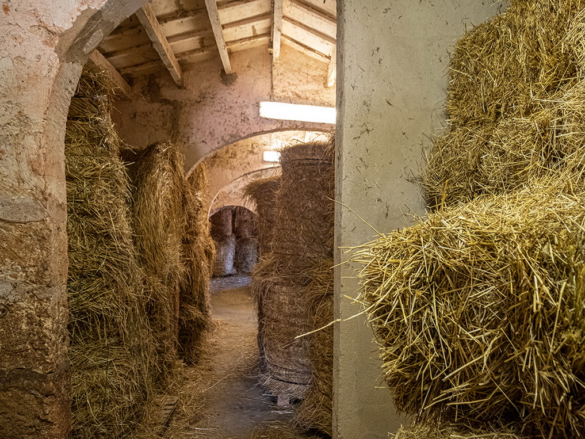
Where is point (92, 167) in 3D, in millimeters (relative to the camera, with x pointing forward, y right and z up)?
(2424, -1245, 323)

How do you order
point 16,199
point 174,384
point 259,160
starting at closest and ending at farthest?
point 16,199
point 174,384
point 259,160

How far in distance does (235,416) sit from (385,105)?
112 inches

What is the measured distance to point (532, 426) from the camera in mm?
940

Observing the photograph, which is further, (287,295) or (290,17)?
(290,17)

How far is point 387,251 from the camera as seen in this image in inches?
44.5

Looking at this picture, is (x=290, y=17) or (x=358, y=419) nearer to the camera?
(x=358, y=419)

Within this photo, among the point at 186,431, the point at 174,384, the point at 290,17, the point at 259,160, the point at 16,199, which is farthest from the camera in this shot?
the point at 259,160

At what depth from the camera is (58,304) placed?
6.29 feet

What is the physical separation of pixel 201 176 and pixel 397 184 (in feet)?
12.5

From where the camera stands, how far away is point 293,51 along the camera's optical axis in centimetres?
554

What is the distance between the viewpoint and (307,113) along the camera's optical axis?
5465 millimetres

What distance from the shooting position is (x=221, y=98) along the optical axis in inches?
210

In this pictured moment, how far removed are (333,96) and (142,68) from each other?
2587 mm

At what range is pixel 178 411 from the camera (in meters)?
3.29

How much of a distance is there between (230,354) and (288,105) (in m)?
3.39

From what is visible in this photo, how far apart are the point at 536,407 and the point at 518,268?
12.0 inches

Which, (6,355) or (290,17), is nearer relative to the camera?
(6,355)

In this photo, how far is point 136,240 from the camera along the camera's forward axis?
3.25 metres

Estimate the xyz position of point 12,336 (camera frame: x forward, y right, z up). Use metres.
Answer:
(1.83, -1.32, -0.55)

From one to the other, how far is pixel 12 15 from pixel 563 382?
246 cm

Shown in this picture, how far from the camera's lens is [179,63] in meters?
5.22

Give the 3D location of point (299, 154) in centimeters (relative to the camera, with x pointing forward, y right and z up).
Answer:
(325, 6, 54)
